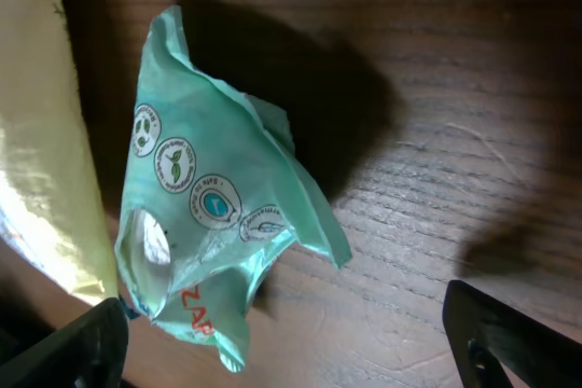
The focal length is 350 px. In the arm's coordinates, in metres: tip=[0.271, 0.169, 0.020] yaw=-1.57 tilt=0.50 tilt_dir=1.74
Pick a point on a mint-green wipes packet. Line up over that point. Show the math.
Mint-green wipes packet: pixel (224, 201)
Spot straight below the gripper: (322, 251)
Error right in the picture ≈ -0.014 m
Error up in the picture ≈ 0.033 m
Picture right, in the arm's axes = (cos(yaw), sin(yaw)) = (cos(-1.57), sin(-1.57)) = (0.001, -1.000)
Picture up, in the arm's axes = (-sin(yaw), cos(yaw)) = (1.000, 0.001)
Move = error right × picture right + error up × picture up = -0.014 × (0.001, -1.000) + 0.033 × (1.000, 0.001) = (0.033, 0.014) m
Target = tip + move = (0.271, 0.169) + (0.033, 0.014) = (0.304, 0.183) m
Distance to move = √(0.033² + 0.014²) = 0.036 m
Lined up already (within 0.02 m)? 0.036 ≥ 0.02, so no
